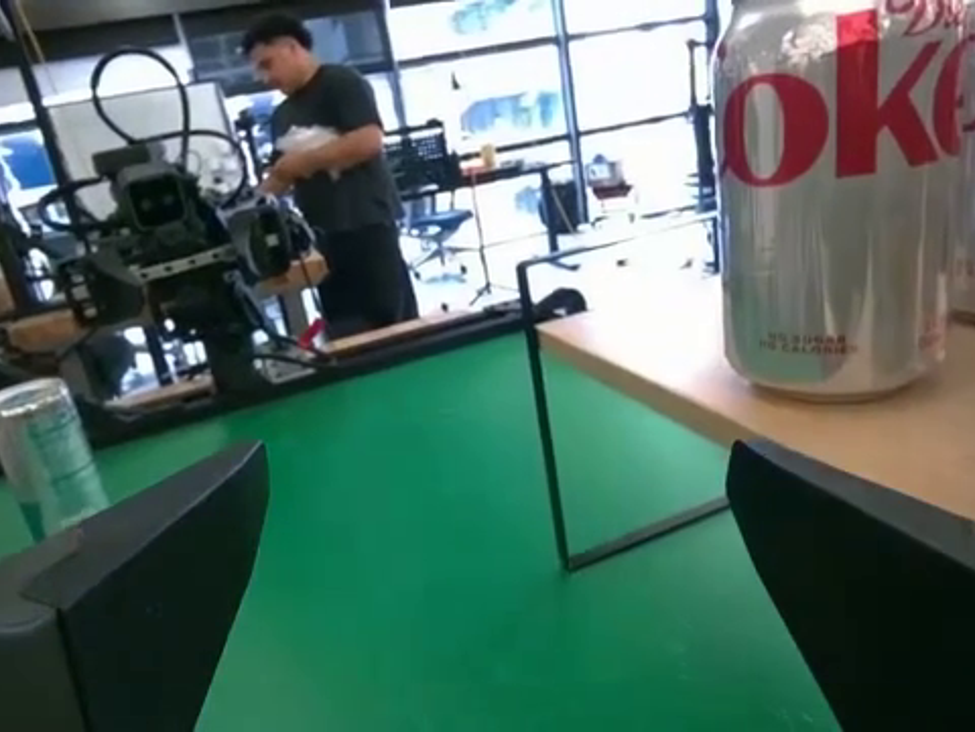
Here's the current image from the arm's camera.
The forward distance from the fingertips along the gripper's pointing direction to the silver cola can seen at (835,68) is 8.7 cm.
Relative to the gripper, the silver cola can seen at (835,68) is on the right.
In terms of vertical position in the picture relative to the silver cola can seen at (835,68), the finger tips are further down.
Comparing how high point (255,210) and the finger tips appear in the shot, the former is higher.
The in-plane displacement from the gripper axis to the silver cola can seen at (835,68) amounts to 8.6 cm right and 6.8 cm up.
